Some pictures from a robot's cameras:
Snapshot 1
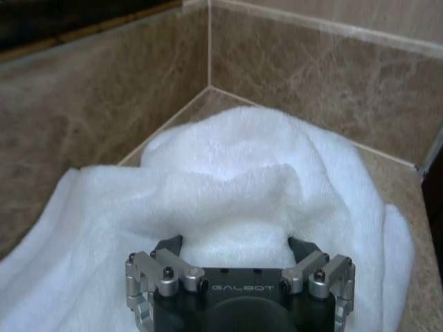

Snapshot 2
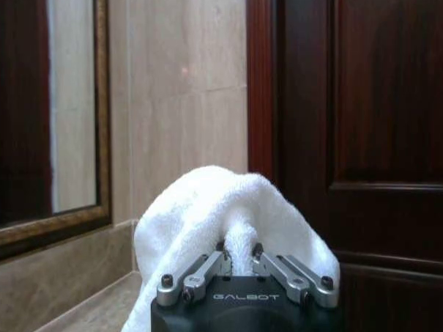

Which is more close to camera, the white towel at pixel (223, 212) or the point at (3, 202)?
the white towel at pixel (223, 212)

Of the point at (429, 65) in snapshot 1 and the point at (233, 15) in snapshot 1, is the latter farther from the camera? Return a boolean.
true

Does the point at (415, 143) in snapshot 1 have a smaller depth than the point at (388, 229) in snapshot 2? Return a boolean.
true

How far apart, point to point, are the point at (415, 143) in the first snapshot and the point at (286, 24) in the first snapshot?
22.5 centimetres

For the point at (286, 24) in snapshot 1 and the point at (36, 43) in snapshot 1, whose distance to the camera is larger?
the point at (286, 24) in snapshot 1

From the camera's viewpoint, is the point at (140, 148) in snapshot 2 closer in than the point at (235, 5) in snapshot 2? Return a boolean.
false

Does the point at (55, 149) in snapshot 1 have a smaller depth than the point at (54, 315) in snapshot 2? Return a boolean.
true

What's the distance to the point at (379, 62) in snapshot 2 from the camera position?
60.1 centimetres

